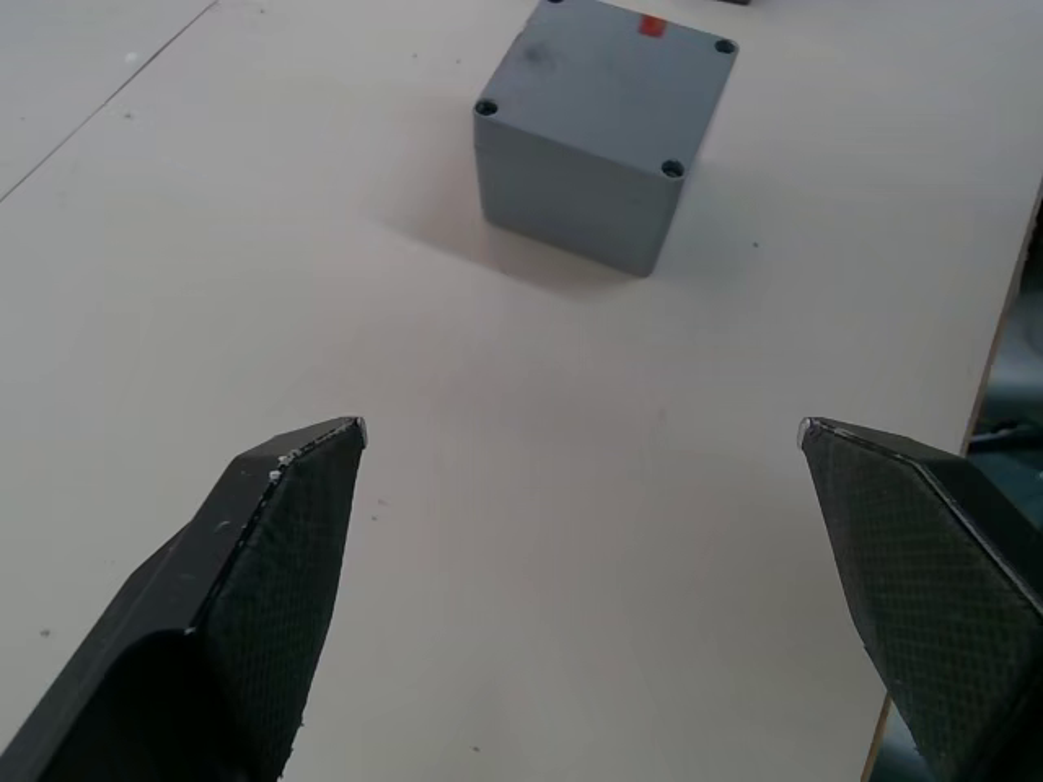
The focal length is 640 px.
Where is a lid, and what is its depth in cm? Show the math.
Pixel: (603, 82)
Edge pixels: (511, 48), (712, 113)
Span in pixels = √((712 − 511)² + (113 − 48)²) = 211 px
Actual span ≈ 7.4 cm
Depth = focal length × actual span ÷ span in pixels = 640 × 7.4 ÷ 211 = 22.4 cm
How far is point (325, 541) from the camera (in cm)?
8.2
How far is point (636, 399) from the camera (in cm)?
23.2
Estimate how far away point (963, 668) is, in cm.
6.4
